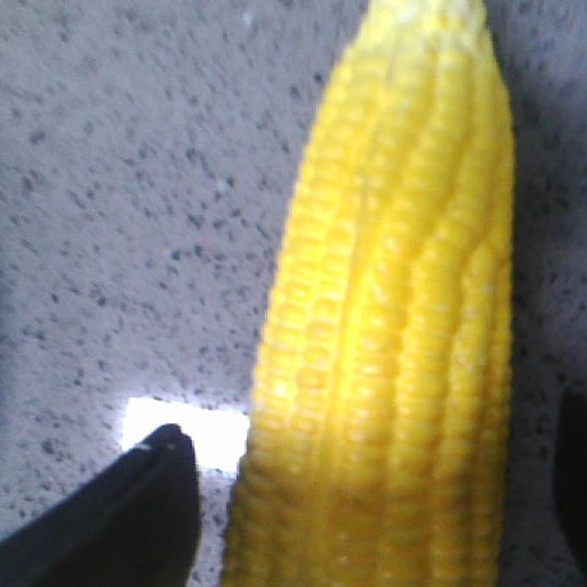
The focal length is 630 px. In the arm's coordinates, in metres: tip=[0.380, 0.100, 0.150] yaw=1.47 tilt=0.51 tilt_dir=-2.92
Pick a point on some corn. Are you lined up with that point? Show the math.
Corn: at (367, 505)
Where the gripper would land: (384, 465)
Gap right in the picture ≈ -0.001 m
Gap up in the picture ≈ -0.004 m
Picture right, in the arm's axes = (cos(yaw), sin(yaw)) = (cos(1.47), sin(1.47)) = (0.101, 0.995)
Picture up, in the arm's axes = (-sin(yaw), cos(yaw)) = (-0.995, 0.101)
Move = gap right · picture right + gap up · picture up = -0.001 · (0.101, 0.995) + (-0.004) · (-0.995, 0.101) = (0.004, -0.001) m
New position = tip + move = (0.380, 0.100) + (0.004, -0.001) = (0.384, 0.099) m
Length of the move = √(0.004² + (-0.001)²) = 0.004 m
Lined up (within 0.02 m)? 0.004 < 0.02, so yes
